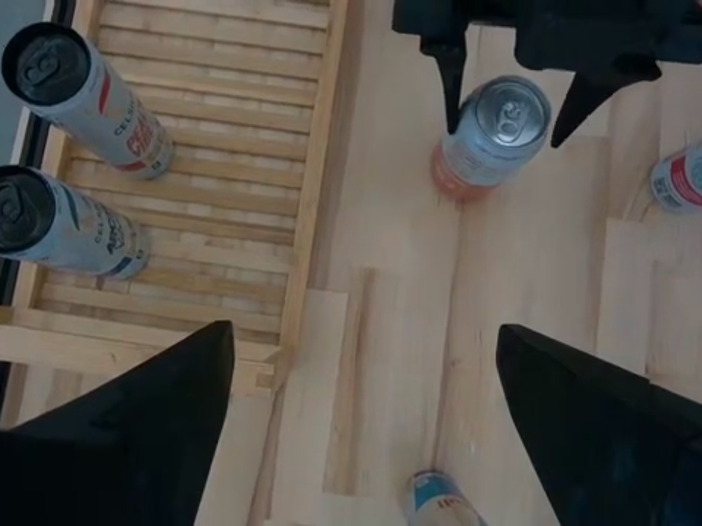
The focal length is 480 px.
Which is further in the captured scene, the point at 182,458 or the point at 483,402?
the point at 483,402

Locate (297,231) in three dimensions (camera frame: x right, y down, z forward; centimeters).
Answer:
(-4.8, -2.8, 41.9)

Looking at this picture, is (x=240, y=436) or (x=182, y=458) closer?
(x=182, y=458)

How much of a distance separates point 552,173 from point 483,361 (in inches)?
7.51

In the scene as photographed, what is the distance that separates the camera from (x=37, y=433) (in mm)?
55

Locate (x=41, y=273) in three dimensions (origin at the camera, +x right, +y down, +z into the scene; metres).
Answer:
(-0.279, 0.010, 0.414)

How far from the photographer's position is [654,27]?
0.251 m

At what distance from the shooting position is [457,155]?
368 millimetres

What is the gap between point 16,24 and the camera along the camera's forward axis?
4.220 feet

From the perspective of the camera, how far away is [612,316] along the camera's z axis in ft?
1.450

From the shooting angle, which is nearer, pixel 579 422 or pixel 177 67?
pixel 579 422

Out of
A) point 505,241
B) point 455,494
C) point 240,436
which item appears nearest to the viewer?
point 455,494

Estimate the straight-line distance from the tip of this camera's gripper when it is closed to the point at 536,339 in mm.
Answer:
34

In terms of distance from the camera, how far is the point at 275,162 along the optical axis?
1.457ft

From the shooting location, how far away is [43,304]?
41.6 cm

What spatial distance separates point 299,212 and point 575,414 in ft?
1.174

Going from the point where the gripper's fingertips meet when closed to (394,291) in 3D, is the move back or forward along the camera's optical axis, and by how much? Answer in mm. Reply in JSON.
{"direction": "forward", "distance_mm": 325}

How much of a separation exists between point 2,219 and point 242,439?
0.834ft

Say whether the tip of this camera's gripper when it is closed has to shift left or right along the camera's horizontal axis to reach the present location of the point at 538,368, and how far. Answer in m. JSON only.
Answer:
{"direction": "right", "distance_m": 0.030}

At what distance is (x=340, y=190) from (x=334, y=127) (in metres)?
0.062

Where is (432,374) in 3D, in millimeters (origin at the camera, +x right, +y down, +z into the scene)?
(72, 100, 427)

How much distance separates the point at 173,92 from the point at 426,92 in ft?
0.798

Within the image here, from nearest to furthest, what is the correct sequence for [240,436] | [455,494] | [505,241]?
[455,494] < [240,436] < [505,241]

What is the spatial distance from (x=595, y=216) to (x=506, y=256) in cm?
9.5

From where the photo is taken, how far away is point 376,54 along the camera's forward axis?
0.464 metres

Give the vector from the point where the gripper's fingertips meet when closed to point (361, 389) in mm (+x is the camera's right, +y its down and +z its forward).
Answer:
(3, 93, 313)

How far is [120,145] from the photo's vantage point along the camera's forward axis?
0.361 m
